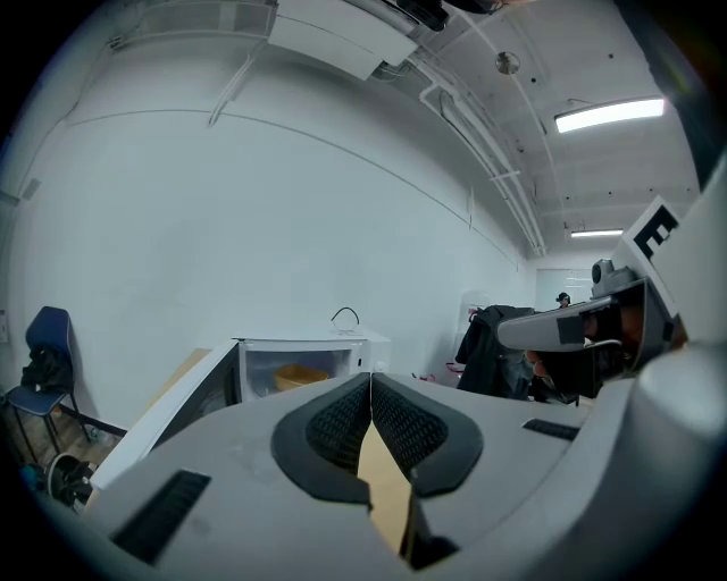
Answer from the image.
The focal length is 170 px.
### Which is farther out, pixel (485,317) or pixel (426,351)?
pixel (426,351)

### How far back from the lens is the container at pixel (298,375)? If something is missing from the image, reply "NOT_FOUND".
0.527 m

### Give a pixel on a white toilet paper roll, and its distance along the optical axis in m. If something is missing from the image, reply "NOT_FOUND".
NOT_FOUND

